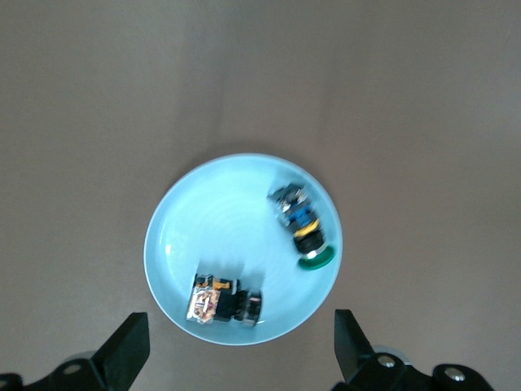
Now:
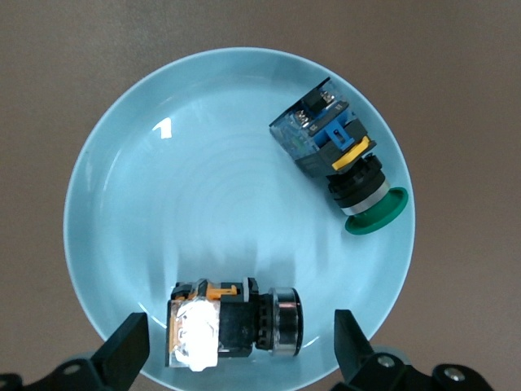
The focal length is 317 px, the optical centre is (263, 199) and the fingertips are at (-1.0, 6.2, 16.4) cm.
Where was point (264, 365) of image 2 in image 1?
[235, 328]
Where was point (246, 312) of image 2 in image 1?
[232, 299]
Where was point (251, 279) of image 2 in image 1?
[238, 281]
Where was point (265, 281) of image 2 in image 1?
[246, 282]
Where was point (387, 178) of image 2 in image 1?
[326, 241]
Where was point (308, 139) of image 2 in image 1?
[284, 217]
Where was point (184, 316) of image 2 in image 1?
[199, 295]
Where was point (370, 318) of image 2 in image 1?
[301, 314]
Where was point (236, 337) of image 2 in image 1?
[224, 311]
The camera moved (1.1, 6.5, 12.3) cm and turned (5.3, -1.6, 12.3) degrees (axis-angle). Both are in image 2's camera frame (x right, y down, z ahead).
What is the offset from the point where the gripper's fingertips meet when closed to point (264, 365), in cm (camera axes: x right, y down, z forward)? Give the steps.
Same point in image 1: (235, 328)
Lens distortion: small
With the camera's turn undone = (235, 328) rotated by (-5.3, 1.6, -12.3) degrees = (275, 366)
Disparity in x = 275 - 264 = 11 px
Pixels from centre = 275 - 263 = 12 px
Depth = (focal length × move right - pixels from centre × move ahead) / disparity = (317 × 1.1 - 12 × 12.3) / 11 = (348.7 - 147.6) / 11 = 201.1 / 11 = 18.3 cm
Right of the camera = (x - centre x) × depth / focal length = (264 - 263) × 18.3 / 317 = 0.1 cm
Down from the camera = (y - centre y) × depth / focal length = (365 - 199) × 18.3 / 317 = 9.6 cm
From the fingertips = (right, down, depth) - fingertips = (0.1, 9.6, 18.3) - (-1.0, 6.2, 16.4) = (1.1, 3.4, 1.9) cm
Would the fingertips close on that exact spot? no
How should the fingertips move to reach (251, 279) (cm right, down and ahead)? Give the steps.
Same point in image 1: (238, 281)
Lens distortion: small
With the camera's turn undone = (238, 281) rotated by (-5.3, 1.6, -12.3) degrees = (268, 315)
Disparity in y = 315 - 279 = 36 px
Pixels from centre = 315 - 199 = 116 px
Depth = (focal length × move down - pixels from centre × move ahead) / disparity = (317 × 6.5 - 116 × 12.3) / 36 = (2060.5 - 1426.8) / 36 = 633.7 / 36 = 17.6 cm
Right of the camera = (x - centre x) × depth / focal length = (251 - 263) × 17.6 / 317 = -0.7 cm
Down from the camera = (y - centre y) × depth / focal length = (279 - 199) × 17.6 / 317 = 4.4 cm
From the fingertips = (right, down, depth) - fingertips = (-0.7, 4.4, 17.6) - (-1.0, 6.2, 16.4) = (0.3, -1.8, 1.2) cm
Would the fingertips close on that exact spot? maybe
